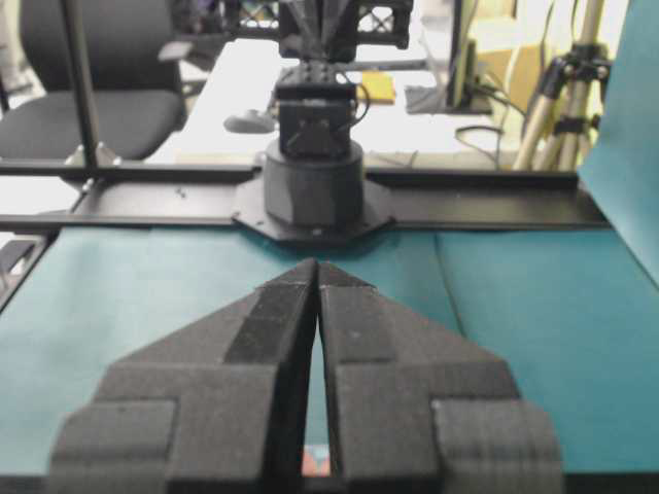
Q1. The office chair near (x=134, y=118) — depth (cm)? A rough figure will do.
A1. Roughly 170 cm.

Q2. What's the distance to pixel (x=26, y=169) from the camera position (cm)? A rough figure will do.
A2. It's roughly 88 cm from the lens.

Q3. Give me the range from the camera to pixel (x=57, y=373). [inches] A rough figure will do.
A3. Close to 22 in.

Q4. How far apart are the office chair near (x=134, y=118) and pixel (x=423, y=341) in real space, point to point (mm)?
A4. 1723 mm

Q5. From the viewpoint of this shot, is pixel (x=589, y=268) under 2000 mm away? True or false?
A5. True.

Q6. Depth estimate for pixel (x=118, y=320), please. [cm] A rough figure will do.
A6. About 63 cm.

